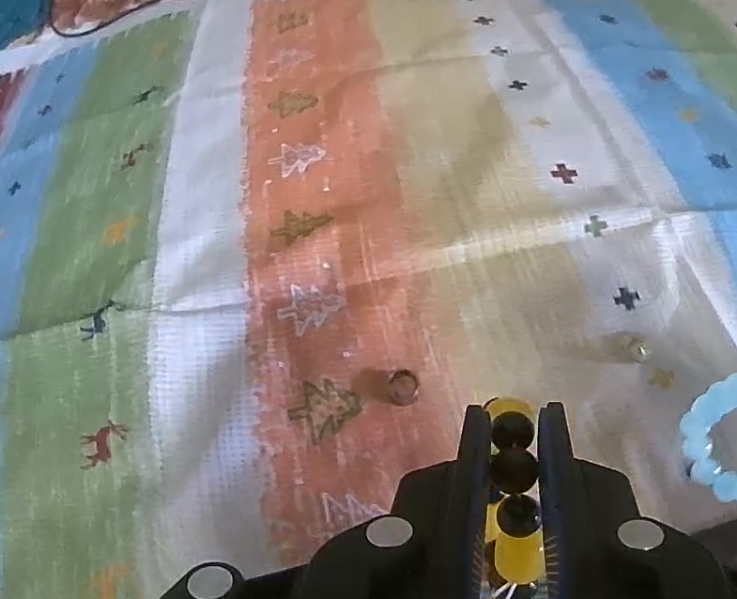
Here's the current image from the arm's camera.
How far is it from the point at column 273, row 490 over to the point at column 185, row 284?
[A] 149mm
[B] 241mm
A
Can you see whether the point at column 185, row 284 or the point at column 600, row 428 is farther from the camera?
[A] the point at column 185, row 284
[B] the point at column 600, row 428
A
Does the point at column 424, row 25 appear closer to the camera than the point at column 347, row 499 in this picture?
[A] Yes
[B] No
B
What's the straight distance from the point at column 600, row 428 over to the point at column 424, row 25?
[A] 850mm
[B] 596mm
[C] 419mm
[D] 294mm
C
